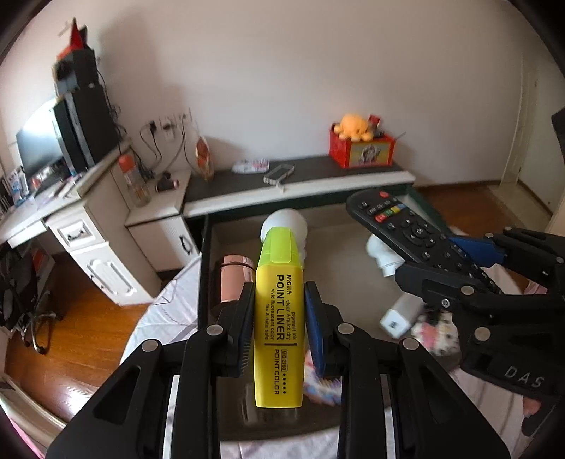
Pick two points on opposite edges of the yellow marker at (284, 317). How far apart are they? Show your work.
Actual size ~ 2.3 cm
Edge pixels: (254, 317), (304, 317)
Size in the image = 304 - 254 = 50 px
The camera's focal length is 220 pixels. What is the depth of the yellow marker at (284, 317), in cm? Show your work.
Depth = focal length * actual size / size in the image = 220 * 2.3 / 50 = 10.1 cm
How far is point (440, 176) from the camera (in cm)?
147.4
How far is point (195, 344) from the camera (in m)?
0.068
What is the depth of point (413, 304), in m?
0.156
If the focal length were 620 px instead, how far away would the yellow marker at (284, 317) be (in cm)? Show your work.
Depth = focal length * actual size / size in the image = 620 * 2.3 / 50 = 28.5 cm
